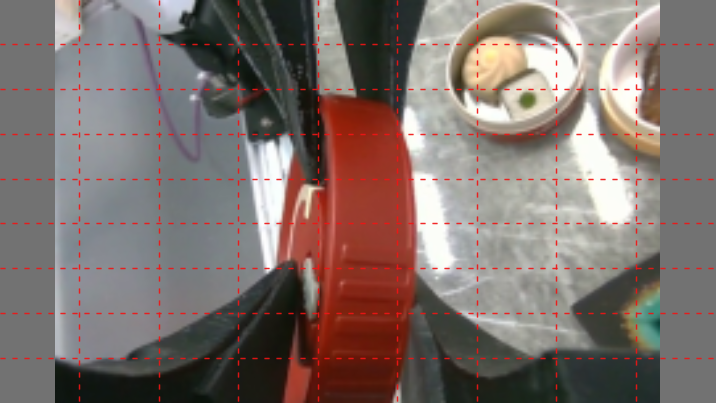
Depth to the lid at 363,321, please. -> approximately 10cm
